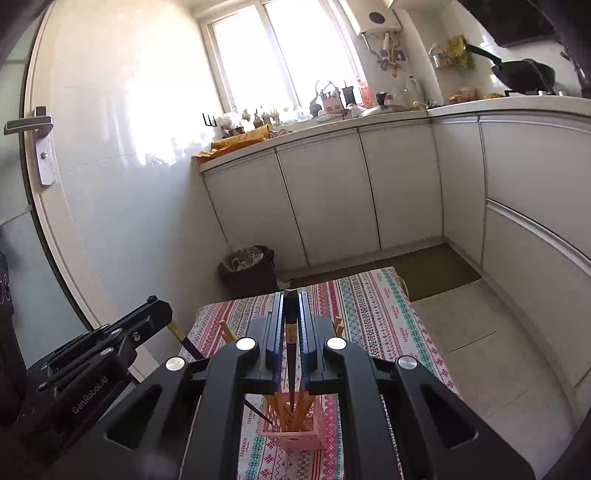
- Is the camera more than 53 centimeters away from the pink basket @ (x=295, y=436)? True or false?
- False.
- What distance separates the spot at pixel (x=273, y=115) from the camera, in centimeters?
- About 150.9 centimeters.
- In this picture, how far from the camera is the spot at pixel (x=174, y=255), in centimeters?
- It's 78.4 centimeters away.
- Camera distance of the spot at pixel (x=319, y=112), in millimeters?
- It's about 1392 millimeters away.
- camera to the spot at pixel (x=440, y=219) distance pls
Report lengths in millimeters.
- 1095 millimeters from the camera.
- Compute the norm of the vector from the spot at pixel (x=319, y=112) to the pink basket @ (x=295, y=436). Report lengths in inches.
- Somewhere around 65.6 inches.
